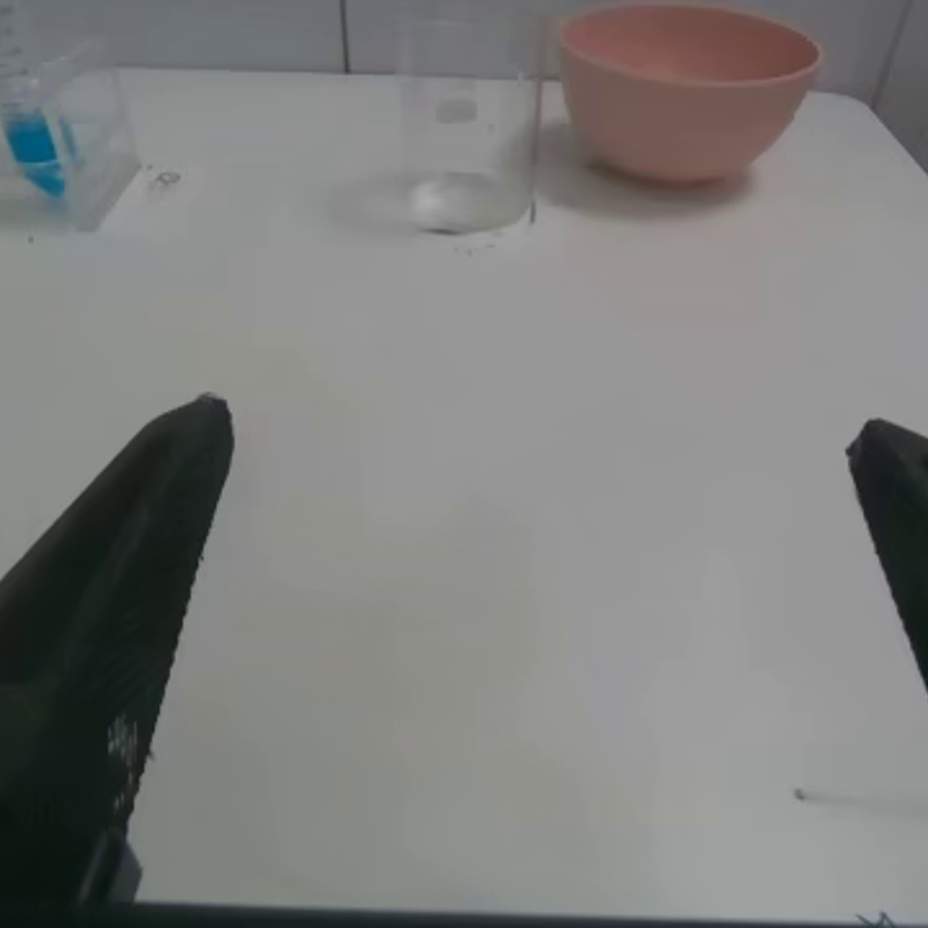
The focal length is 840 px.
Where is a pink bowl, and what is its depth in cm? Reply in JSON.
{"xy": [725, 88], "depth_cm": 41.7}
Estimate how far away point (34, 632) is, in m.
0.079
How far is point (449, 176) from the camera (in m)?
0.461
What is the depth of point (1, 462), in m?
0.311
